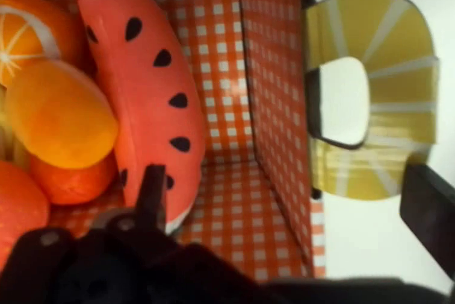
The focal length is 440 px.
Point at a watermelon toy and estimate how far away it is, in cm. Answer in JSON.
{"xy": [153, 103], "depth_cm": 20.7}
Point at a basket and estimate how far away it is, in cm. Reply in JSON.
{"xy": [273, 84], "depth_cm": 19.5}
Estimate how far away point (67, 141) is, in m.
0.204
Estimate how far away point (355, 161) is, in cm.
15.6
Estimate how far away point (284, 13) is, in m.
0.160
